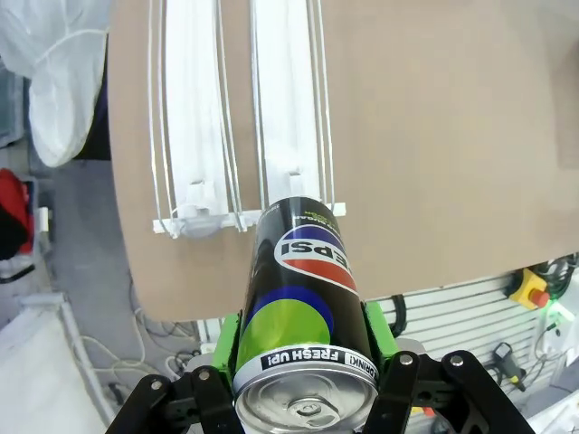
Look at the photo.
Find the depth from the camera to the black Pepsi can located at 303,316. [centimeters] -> 10.8 centimeters
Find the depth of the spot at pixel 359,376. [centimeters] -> 9.4 centimeters
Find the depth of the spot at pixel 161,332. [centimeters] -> 140.2 centimeters
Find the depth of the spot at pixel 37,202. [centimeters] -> 110.5 centimeters
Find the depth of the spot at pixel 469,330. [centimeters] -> 65.4 centimeters
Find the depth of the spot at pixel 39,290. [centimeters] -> 130.5 centimeters
